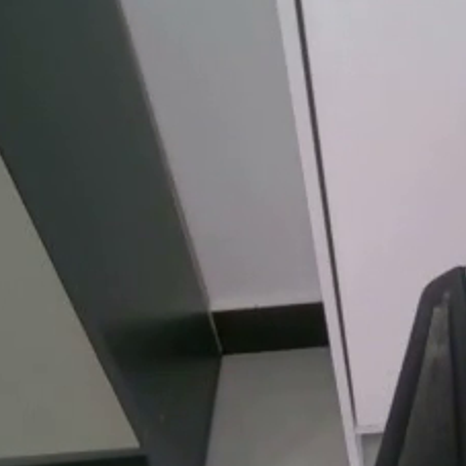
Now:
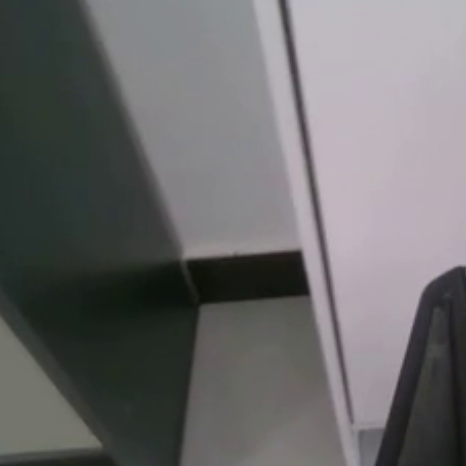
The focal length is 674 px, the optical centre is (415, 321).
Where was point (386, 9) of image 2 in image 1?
[377, 61]
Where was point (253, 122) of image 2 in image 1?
[275, 189]
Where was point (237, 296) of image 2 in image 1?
[256, 348]
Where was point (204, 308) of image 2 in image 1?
[226, 359]
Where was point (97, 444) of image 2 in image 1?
[138, 446]
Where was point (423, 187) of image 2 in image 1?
[409, 200]
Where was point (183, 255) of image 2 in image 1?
[210, 307]
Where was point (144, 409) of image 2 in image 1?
[175, 427]
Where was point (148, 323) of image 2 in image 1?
[181, 356]
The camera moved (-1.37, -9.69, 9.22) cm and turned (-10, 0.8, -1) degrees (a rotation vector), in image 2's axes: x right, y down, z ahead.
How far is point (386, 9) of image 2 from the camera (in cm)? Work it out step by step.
Same point in image 1: (377, 61)
Lens distortion: small
Corrected for the turn = (377, 61) rotated by (10, -0.8, 1) degrees = (370, -87)
Parallax in y = -87 − 9 = -96 px
Pixels from centre = -87 − 321 = -408 px
Depth = (focal length × move down − pixels from centre × move ahead) / parallax = (674 × (-9.69) − (-408) × 9.22) / (-96) = (-6531.06 − (-3761.76)) / (-96) = -2769.3 / (-96) = 28.8 cm
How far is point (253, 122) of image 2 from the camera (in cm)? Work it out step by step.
Same point in image 1: (275, 189)
Lens distortion: small
Corrected for the turn = (275, 189) rotated by (10, -0.8, 1) degrees = (261, 58)
Parallax in y = 58 − 122 = -64 px
Pixels from centre = 58 − 321 = -263 px
Depth = (focal length × move down − pixels from centre × move ahead) / parallax = (674 × (-9.69) − (-263) × 9.22) / (-64) = (-6531.06 − (-2424.86)) / (-64) = -4106.2 / (-64) = 64.2 cm
